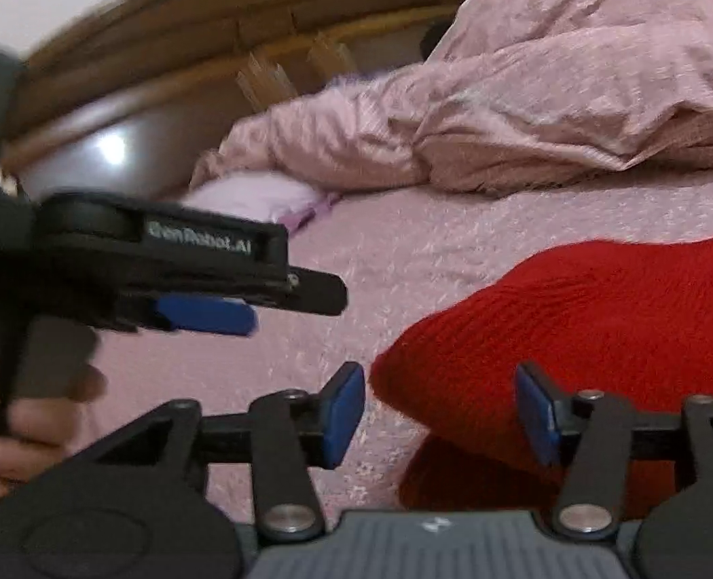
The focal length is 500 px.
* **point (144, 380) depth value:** 0.508 m
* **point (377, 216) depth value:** 0.730 m
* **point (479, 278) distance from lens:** 0.467 m
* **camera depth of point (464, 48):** 1.101 m
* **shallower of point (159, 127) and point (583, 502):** point (583, 502)
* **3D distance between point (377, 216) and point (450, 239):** 0.186 m
